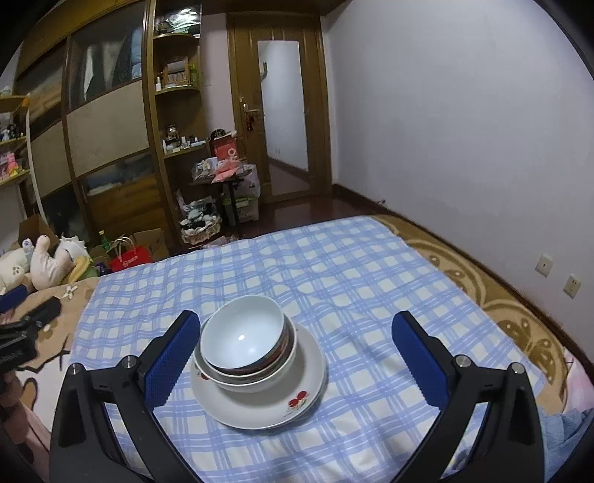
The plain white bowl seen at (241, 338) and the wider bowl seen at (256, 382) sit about 70 millimetres from each other.
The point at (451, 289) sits 379 millimetres from the camera.
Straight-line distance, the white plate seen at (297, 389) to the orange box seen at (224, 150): 1848 millimetres.
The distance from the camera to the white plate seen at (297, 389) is 261 millimetres.
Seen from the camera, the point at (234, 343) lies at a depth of 262 millimetres.
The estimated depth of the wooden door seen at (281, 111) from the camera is 1919 millimetres.
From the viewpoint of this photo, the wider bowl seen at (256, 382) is 211 millimetres away.
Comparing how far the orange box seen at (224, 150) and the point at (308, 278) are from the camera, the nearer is the point at (308, 278).
